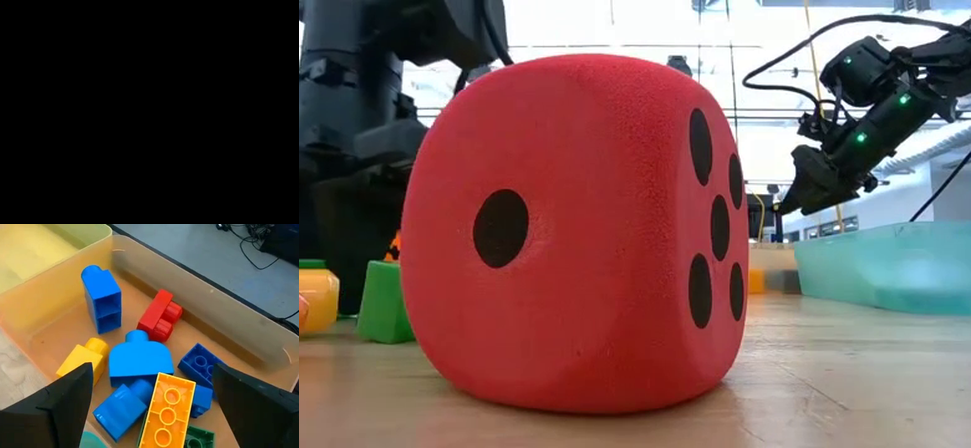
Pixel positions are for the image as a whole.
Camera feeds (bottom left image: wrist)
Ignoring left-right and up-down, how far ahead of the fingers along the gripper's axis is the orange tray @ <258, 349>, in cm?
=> 10.8 cm.
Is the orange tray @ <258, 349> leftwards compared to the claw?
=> No.
